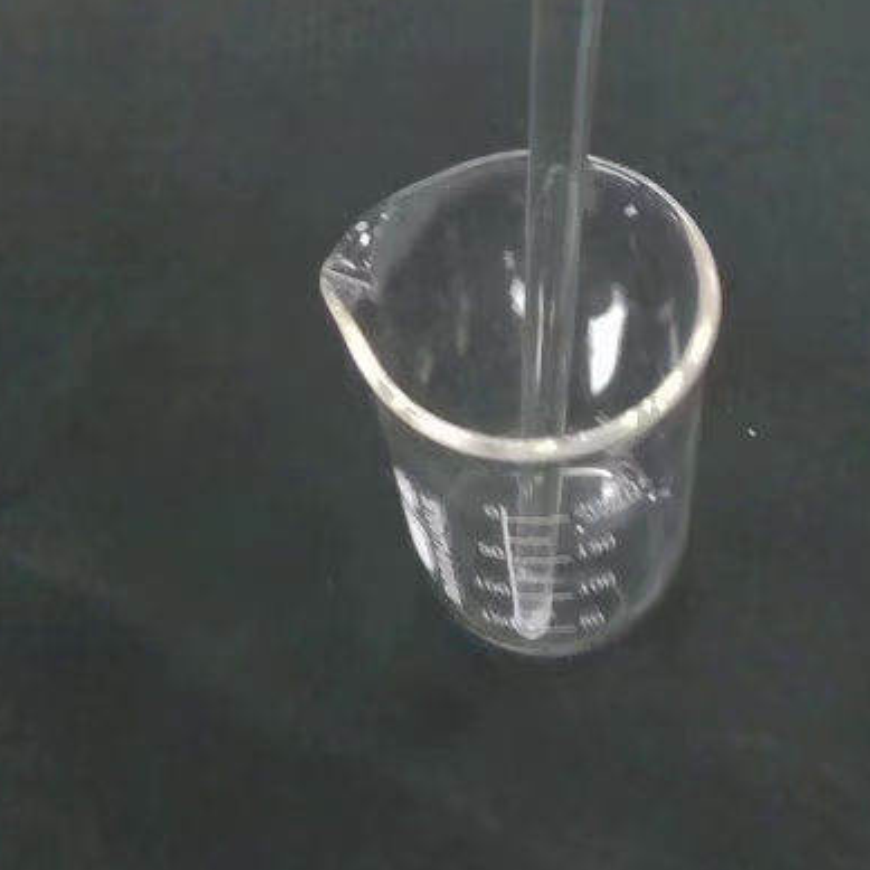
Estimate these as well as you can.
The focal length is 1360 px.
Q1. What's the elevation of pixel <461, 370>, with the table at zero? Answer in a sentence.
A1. It's 4.8 centimetres up.

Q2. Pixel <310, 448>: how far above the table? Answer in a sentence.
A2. Its height is 0.0 centimetres.

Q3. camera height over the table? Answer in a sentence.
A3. It's 29.6 centimetres up.

